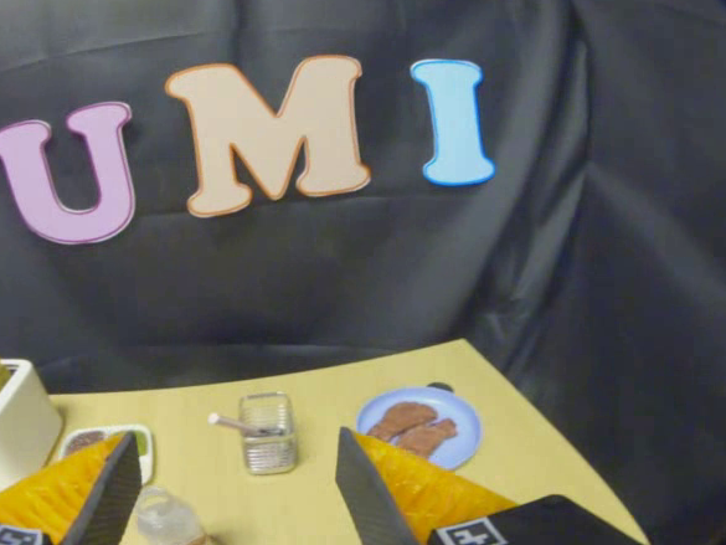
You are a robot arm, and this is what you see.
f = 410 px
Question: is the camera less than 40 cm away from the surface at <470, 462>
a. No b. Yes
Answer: a

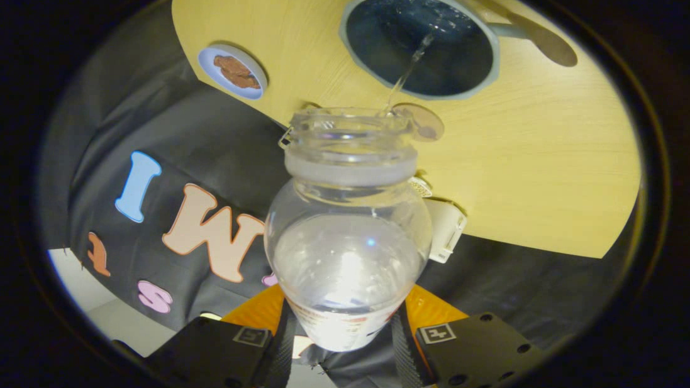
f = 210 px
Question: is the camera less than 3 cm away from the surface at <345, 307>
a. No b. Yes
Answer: a

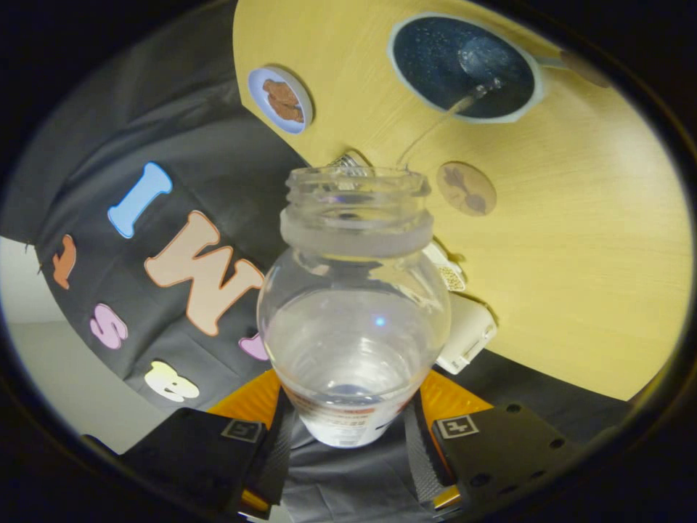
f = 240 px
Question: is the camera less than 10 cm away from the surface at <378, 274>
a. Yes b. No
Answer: a

